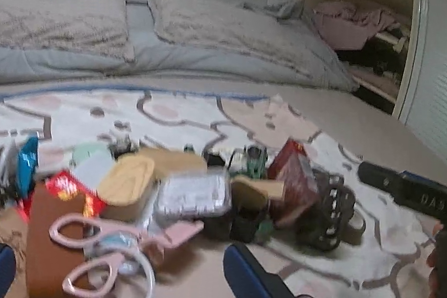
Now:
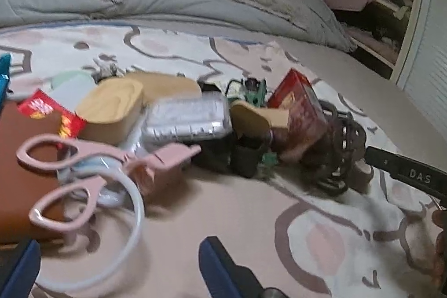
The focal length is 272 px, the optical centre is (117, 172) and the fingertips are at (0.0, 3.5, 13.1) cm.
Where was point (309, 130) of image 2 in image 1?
[302, 198]
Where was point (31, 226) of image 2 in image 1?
[64, 293]
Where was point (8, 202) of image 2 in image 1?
[43, 273]
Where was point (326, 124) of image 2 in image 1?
[317, 193]
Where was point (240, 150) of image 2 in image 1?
[239, 221]
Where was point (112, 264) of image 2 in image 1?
out of view
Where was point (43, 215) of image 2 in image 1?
[73, 284]
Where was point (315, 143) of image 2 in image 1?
[307, 209]
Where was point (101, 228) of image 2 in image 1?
[119, 293]
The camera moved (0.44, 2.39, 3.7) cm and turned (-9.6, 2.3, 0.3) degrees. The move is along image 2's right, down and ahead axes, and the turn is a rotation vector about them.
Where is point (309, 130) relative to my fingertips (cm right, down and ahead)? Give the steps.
Same point in image 1: (302, 198)
Lens distortion: too large to triangulate
Estimated depth ~ 18.3 cm
Right of the camera ~ 16.1 cm
Down from the camera ~ -3.5 cm
Offset = (right, down, depth) - fingertips = (16.1, -3.5, 18.3) - (0.0, 3.5, 13.1) = (16.1, -7.0, 5.2) cm
Would closing now pinch that exact spot? no
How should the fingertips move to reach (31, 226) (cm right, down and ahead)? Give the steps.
Same point in image 1: (64, 293)
Lens distortion: noticeable, but triangulation still works here
Corrected for the turn = (64, 293) rotated by (9.6, -2.3, -0.3) degrees = (56, 243)
Shift in x = 56 - 31 = 25 px
Pixels from centre = 56 - 117 = -61 px
Depth = (focal length * move right - pixels from centre * move ahead) / shift = (272 * 0.44 - (-61) * 3.7) / 25 = (119.68 - (-225.7)) / 25 = 345.38 / 25 = 13.8 cm
Right of the camera ~ -4.6 cm
Down from the camera ~ 2.9 cm
Offset = (right, down, depth) - fingertips = (-4.6, 2.9, 13.8) - (0.0, 3.5, 13.1) = (-4.6, -0.6, 0.7) cm
Would closing now pinch that exact spot? maybe
